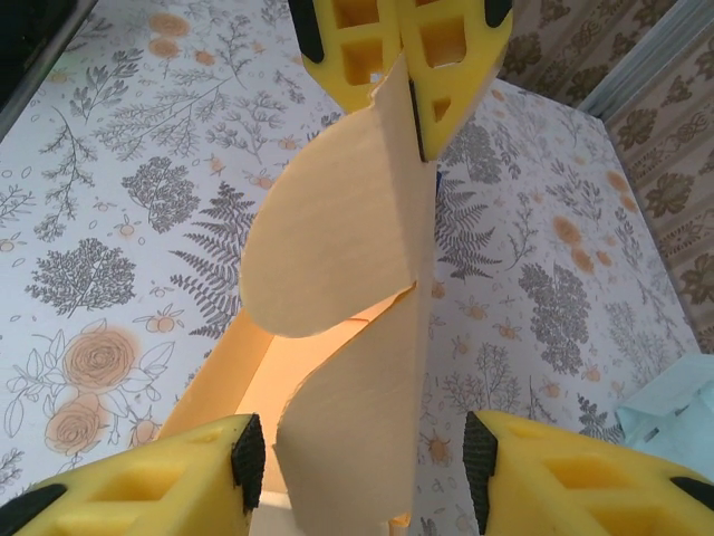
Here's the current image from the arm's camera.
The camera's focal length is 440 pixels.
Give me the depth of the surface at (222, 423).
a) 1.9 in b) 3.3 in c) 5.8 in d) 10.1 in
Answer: b) 3.3 in
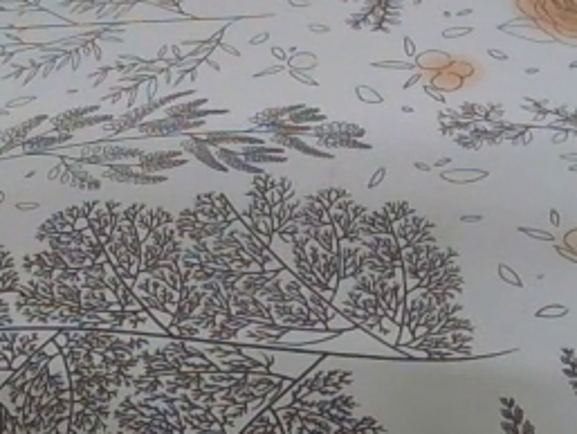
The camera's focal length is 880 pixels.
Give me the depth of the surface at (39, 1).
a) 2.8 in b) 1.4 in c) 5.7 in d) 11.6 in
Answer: d) 11.6 in
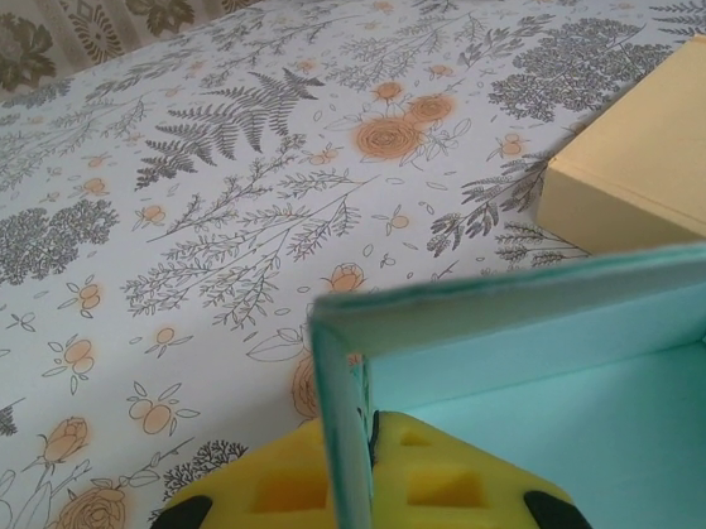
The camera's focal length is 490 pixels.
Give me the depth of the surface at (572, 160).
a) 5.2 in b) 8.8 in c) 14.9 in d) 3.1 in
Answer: b) 8.8 in
